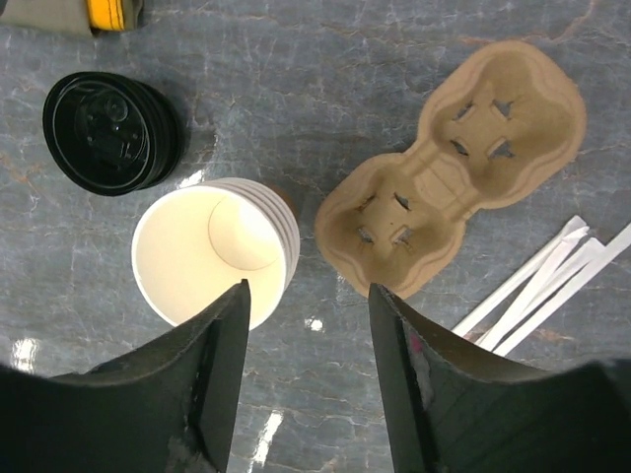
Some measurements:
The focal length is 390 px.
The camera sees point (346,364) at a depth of 38.2 cm.
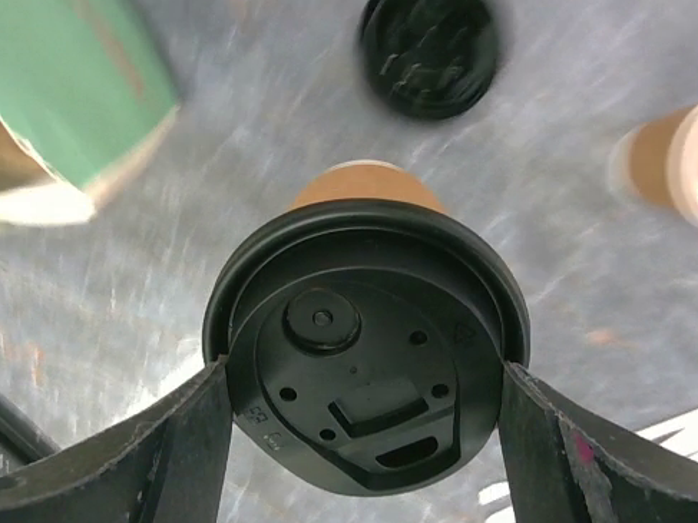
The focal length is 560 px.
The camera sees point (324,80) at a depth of 39.0 cm.
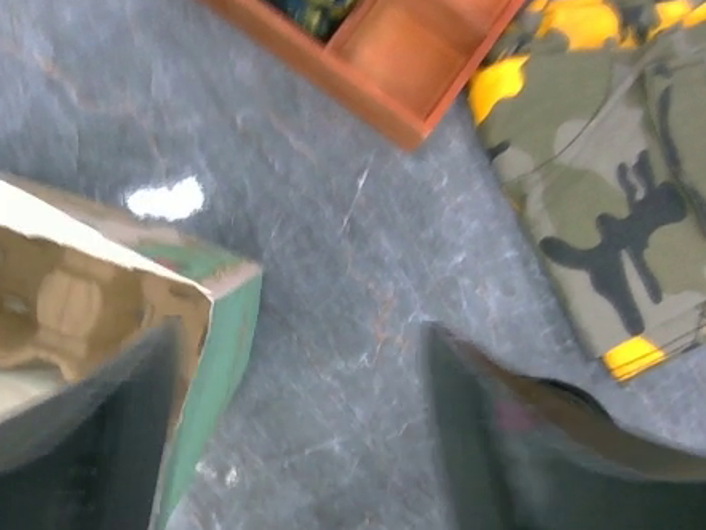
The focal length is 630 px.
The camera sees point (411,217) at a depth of 46.3 cm.
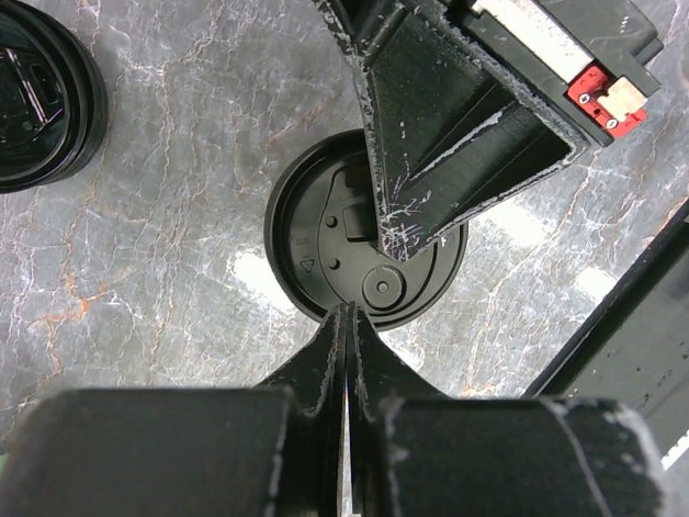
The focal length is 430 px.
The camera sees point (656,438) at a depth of 34.1 cm.
